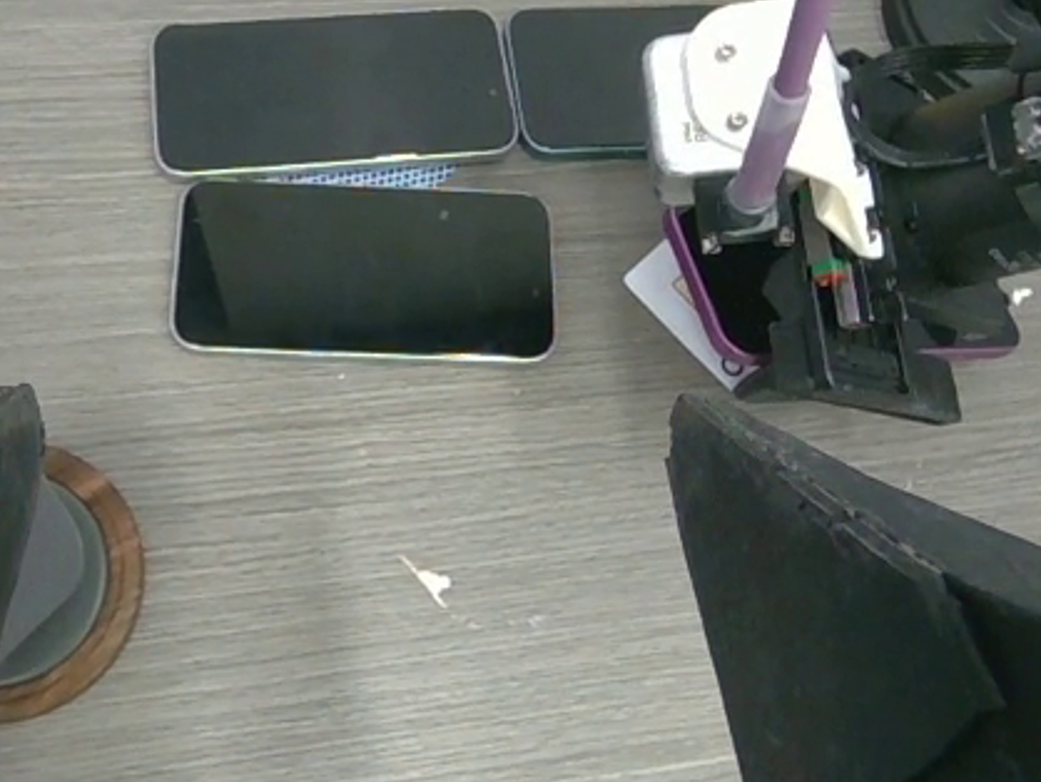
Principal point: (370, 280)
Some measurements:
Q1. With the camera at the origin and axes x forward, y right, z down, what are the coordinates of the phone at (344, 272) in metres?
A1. (0.417, -0.010, -0.004)

